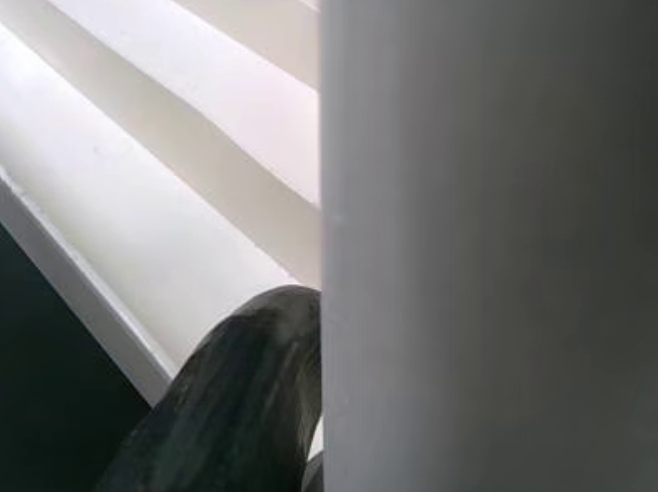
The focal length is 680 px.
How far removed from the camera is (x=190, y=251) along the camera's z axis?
18.0 centimetres

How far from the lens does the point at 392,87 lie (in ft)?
0.187

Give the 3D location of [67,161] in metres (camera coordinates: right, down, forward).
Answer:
(-0.074, -0.024, 0.201)

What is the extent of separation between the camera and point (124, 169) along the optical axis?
0.201 metres

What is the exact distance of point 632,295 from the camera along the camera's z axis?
51 mm

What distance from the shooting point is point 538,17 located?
47mm

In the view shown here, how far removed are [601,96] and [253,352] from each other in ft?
0.140

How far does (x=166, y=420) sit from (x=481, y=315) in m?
0.032

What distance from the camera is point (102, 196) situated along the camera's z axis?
0.629 ft

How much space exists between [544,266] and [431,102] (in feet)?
0.052

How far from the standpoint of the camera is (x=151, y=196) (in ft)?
0.635

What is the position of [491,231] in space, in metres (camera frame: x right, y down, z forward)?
(0.013, -0.001, 0.053)

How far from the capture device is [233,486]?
0.059 metres

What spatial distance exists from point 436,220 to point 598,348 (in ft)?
0.056

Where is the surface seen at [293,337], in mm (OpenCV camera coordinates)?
(-4, 10, 75)

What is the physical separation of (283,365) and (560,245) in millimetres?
32

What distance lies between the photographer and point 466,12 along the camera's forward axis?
50mm

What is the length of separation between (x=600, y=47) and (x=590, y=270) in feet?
0.055
